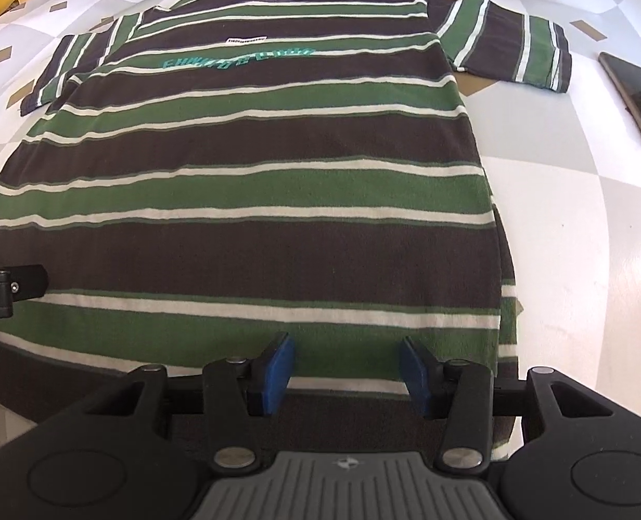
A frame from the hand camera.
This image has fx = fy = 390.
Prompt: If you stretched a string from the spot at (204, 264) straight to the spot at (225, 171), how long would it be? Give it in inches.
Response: Approx. 2.4 in

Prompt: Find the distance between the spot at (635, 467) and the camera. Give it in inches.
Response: Approx. 1.6 in

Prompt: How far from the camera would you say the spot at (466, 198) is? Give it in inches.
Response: Approx. 7.4 in

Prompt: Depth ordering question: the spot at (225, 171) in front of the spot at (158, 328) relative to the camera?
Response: No

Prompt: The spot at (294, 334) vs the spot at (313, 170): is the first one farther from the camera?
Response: No

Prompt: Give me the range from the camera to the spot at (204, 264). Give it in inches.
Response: Approx. 7.4 in

